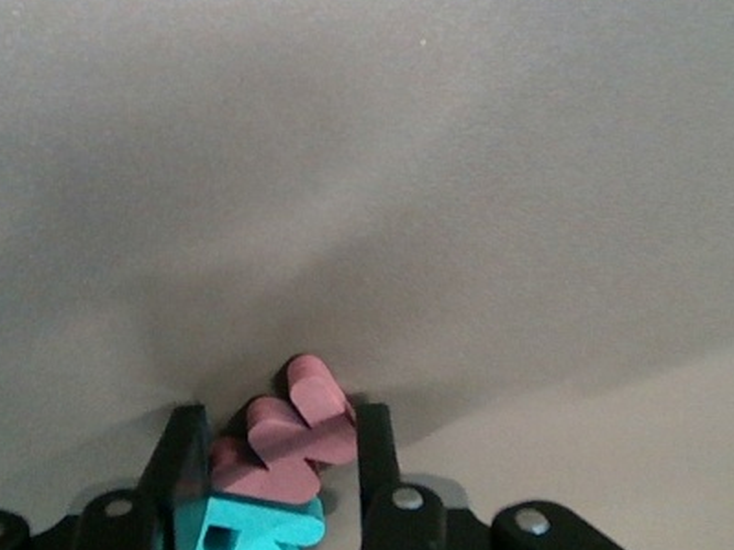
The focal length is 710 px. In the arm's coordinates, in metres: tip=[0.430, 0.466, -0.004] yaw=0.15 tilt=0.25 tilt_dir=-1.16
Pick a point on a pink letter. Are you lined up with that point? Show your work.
Pink letter: pixel (300, 444)
Going straight down, the gripper lands at: (280, 439)
Offset right in the picture: about 0.004 m
Offset up in the picture: about 0.008 m
Picture right, in the arm's axes = (cos(yaw), sin(yaw)) = (cos(0.15), sin(0.15)) = (0.989, 0.149)
Picture up, in the arm's axes = (-sin(yaw), cos(yaw)) = (-0.149, 0.989)
Move = offset right * picture right + offset up * picture up = 0.004 * (0.989, 0.149) + 0.008 * (-0.149, 0.989) = (0.003, 0.009) m
Goal = tip + move = (0.430, 0.466) + (0.003, 0.009) = (0.433, 0.475) m
Length of the move = sqrt(0.003^2 + 0.009^2) = 0.009 m
Lined up (within 0.02 m)? 0.009 < 0.02, so yes
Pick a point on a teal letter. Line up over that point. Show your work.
Teal letter: pixel (257, 543)
Going straight down, the gripper lands at: (280, 439)
Offset right in the picture: about -0.006 m
Offset up in the picture: about -0.019 m
Picture right, in the arm's axes = (cos(yaw), sin(yaw)) = (cos(0.15), sin(0.15)) = (0.989, 0.149)
Picture up, in the arm's axes = (-sin(yaw), cos(yaw)) = (-0.149, 0.989)
Move = offset right * picture right + offset up * picture up = -0.006 * (0.989, 0.149) + (-0.019) * (-0.149, 0.989) = (-0.003, -0.020) m
Goal = tip + move = (0.430, 0.466) + (-0.003, -0.020) = (0.427, 0.446) m
Length of the move = sqrt((-0.003)^2 + (-0.020)^2) = 0.02022 m
Lined up already (within 0.02 m)? 0.02022 >= 0.02, so no
